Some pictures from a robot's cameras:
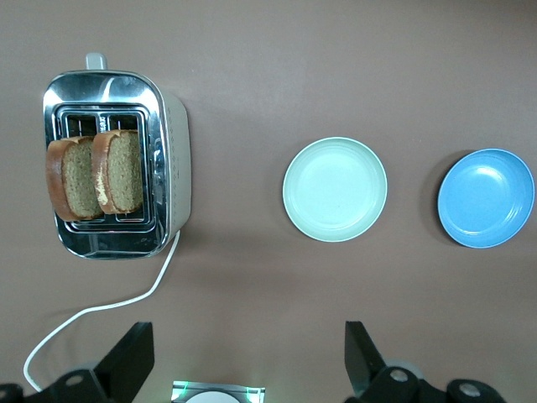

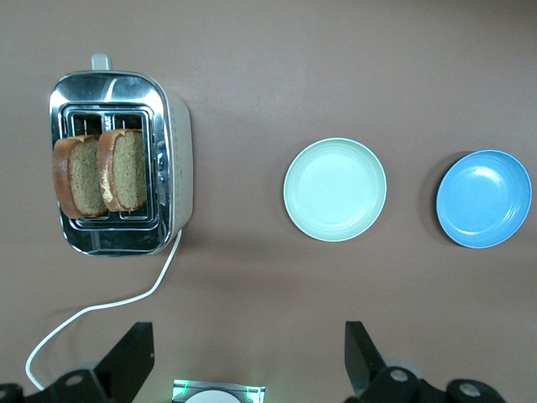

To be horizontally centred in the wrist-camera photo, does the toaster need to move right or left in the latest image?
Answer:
right
